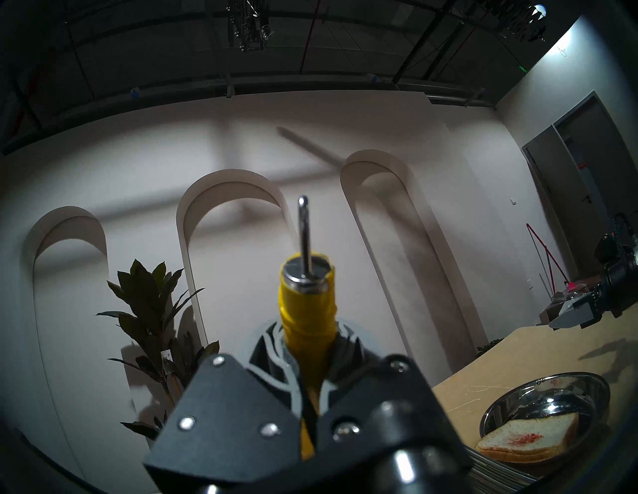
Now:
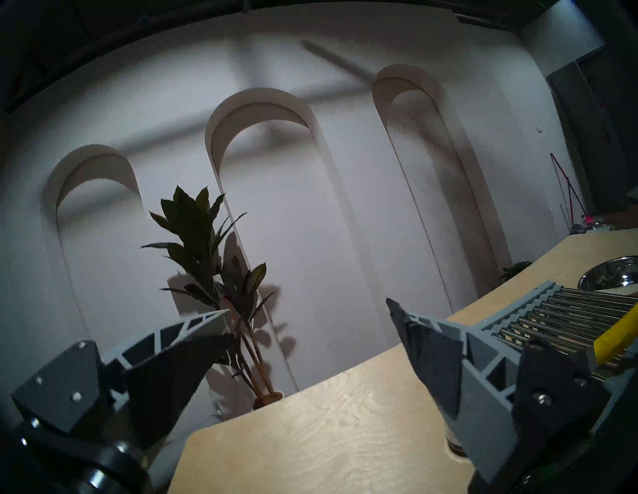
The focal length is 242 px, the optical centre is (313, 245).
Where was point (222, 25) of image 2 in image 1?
[206, 107]
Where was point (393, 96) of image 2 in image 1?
[363, 178]
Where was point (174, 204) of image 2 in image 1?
[130, 276]
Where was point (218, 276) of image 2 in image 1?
[168, 352]
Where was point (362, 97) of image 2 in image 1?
[330, 181]
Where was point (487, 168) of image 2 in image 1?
[455, 246]
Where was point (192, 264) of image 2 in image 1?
[144, 337]
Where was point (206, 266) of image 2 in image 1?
[156, 341]
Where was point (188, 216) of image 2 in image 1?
[142, 289]
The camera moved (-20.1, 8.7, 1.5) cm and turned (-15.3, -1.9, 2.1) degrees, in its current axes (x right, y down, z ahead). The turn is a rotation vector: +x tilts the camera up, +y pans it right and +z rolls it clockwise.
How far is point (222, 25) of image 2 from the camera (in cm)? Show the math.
In image 1: (206, 107)
Lens distortion: too large to triangulate
Depth by eye ≈ 159.2 cm
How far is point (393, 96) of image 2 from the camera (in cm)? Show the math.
In image 1: (363, 178)
Lens distortion: too large to triangulate
Depth by eye ≈ 205.5 cm
